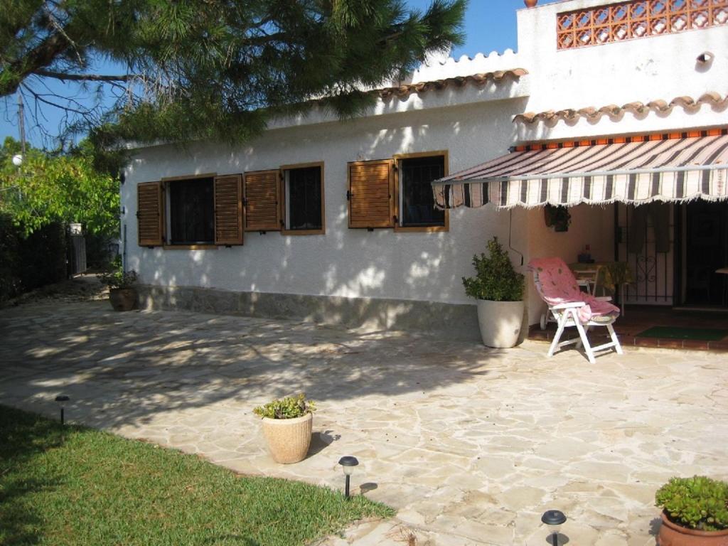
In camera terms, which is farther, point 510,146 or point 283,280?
point 283,280

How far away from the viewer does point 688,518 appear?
3.80 meters

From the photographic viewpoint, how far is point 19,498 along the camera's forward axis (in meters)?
5.29

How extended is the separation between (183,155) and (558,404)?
1165cm

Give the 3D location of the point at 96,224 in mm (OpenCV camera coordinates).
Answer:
(-8162, -1485, 20500)

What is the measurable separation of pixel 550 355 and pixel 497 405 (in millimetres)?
2792

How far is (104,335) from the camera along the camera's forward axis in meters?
13.4

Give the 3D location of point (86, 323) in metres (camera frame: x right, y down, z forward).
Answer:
(-6.19, 1.13, 15.00)

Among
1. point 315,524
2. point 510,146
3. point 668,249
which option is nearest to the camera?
point 315,524

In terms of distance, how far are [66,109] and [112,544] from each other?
5.86m

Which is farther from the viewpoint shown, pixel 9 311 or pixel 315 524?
pixel 9 311

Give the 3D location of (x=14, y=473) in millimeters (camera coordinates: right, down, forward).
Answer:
(-3027, 1734, 5824)

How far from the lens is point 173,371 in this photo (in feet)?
33.1

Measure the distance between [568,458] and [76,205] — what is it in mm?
17025

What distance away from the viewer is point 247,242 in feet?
50.1

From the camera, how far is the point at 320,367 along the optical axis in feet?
33.1

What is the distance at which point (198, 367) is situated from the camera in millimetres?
10312

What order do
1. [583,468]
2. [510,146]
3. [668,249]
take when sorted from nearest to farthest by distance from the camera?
[583,468] → [510,146] → [668,249]

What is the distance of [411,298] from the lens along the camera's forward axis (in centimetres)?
1262

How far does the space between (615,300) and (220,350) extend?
27.8ft

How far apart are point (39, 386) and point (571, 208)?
9.70 meters

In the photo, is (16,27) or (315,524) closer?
(315,524)

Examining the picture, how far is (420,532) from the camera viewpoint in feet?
15.5
